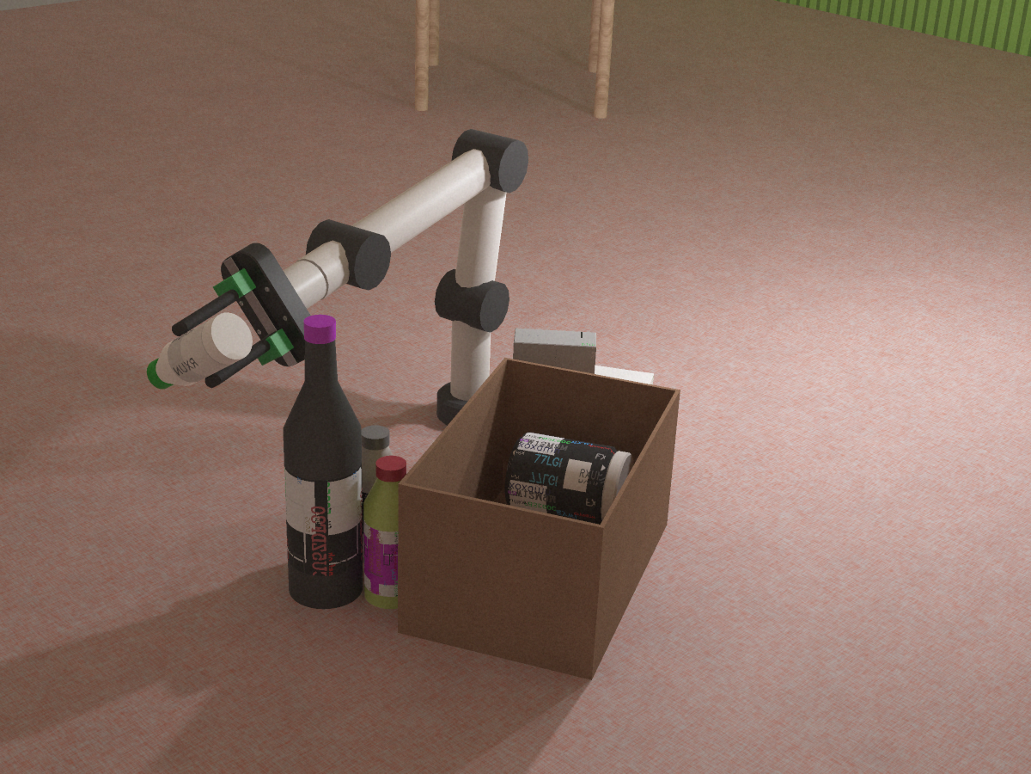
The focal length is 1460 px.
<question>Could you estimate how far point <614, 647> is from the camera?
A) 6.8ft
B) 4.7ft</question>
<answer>B</answer>
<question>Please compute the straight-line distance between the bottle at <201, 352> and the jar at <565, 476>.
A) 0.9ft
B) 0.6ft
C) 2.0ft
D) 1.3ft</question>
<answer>D</answer>
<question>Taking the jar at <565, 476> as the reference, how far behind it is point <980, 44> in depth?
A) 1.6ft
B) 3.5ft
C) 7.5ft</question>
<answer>C</answer>
